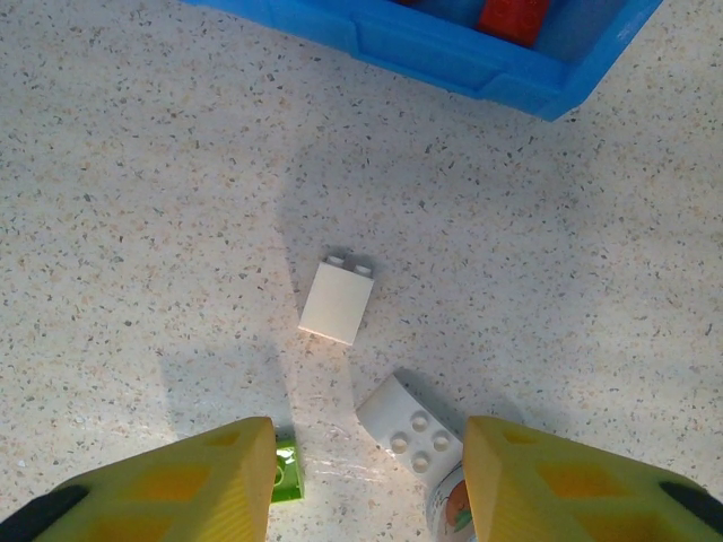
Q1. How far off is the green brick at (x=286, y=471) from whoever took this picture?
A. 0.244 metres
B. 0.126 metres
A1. A. 0.244 metres

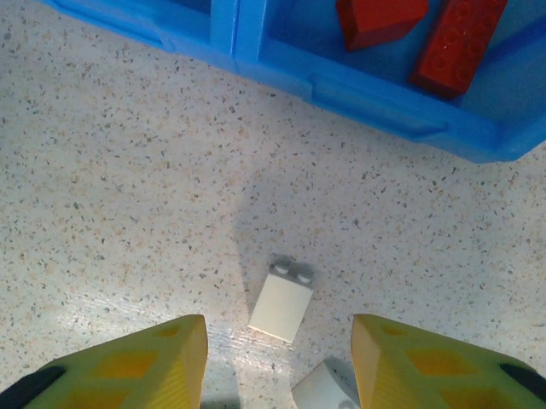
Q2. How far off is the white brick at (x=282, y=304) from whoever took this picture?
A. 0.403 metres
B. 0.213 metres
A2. B. 0.213 metres

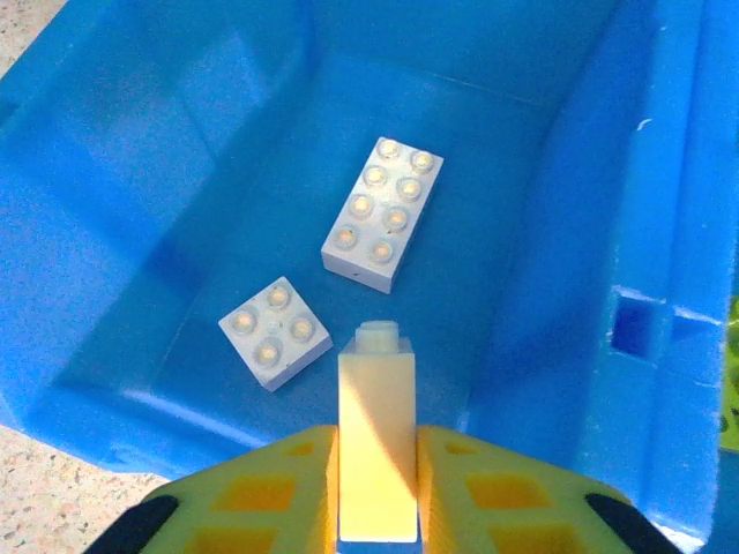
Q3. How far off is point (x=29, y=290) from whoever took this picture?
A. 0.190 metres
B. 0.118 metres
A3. B. 0.118 metres

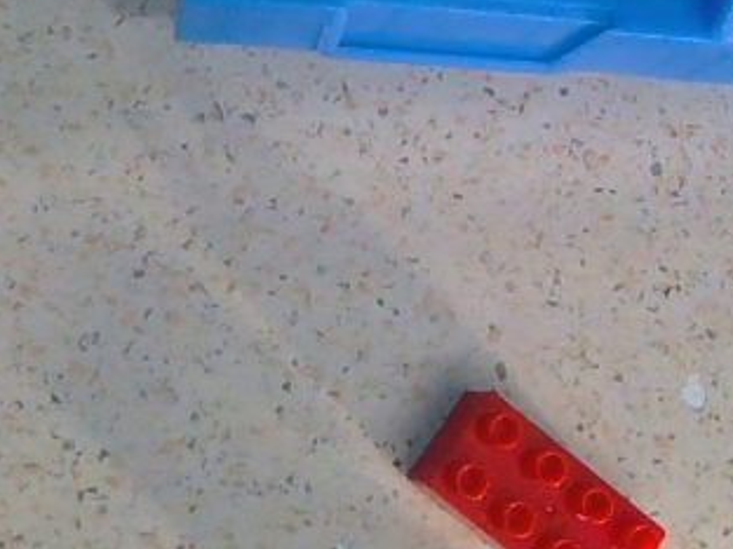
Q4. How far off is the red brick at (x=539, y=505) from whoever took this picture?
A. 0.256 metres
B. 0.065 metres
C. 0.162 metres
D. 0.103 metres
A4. A. 0.256 metres

